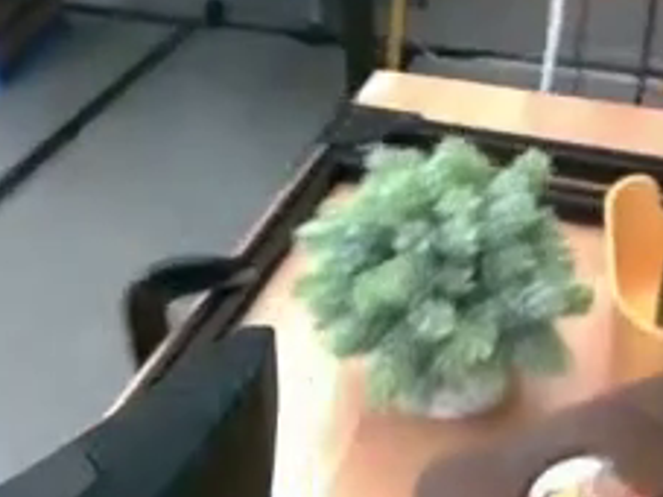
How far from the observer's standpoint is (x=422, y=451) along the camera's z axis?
0.51 meters

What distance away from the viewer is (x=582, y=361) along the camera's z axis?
0.56 meters

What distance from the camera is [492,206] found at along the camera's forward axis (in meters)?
0.45

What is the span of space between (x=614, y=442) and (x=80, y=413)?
1.56 metres

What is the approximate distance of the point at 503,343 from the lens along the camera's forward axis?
0.45 meters

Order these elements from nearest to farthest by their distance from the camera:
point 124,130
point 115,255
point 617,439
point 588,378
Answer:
1. point 617,439
2. point 588,378
3. point 115,255
4. point 124,130

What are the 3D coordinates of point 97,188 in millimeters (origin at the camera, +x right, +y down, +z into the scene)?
(-601, -157, 2466)

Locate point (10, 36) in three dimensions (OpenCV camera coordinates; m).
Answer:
(-0.991, -0.658, 2.938)

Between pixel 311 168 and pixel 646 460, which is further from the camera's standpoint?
pixel 311 168

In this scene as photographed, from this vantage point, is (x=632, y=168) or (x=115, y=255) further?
(x=115, y=255)

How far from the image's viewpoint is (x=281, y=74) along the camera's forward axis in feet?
9.61

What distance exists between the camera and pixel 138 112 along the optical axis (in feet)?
9.14

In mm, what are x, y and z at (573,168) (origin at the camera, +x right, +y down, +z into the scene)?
(178, -59, 686)

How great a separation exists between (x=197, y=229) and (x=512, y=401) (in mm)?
1823

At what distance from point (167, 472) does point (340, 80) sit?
285.5 centimetres

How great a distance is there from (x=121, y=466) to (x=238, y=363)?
25mm

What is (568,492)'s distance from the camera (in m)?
0.41

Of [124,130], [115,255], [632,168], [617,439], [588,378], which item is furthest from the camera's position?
[124,130]

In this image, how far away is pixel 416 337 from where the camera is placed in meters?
0.44

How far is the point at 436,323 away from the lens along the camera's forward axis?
428mm

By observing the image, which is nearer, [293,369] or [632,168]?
[293,369]

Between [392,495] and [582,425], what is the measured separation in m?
0.12

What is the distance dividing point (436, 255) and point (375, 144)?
287 mm
